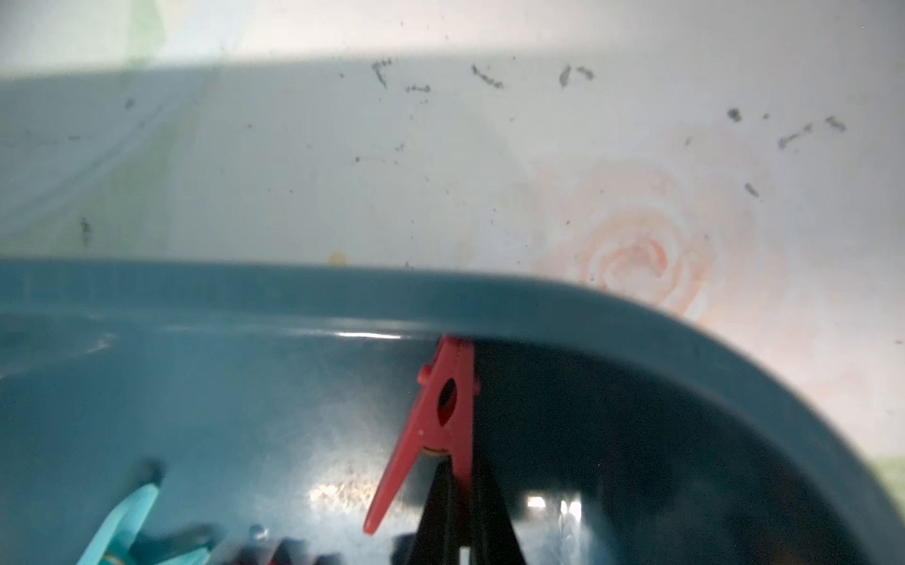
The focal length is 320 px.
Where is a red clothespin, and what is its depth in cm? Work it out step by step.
Position in the image: (438, 428)
Edges: (402, 431), (472, 457)
Span in pixels = √((472 - 402)² + (457 - 431)²) = 75 px
Real span ≈ 2.2 cm
Depth = focal length · real span / span in pixels = 320 · 2.2 / 75 = 9.4 cm
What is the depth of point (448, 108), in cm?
9.4
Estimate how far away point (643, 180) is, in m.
0.092
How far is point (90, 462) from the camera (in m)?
0.106
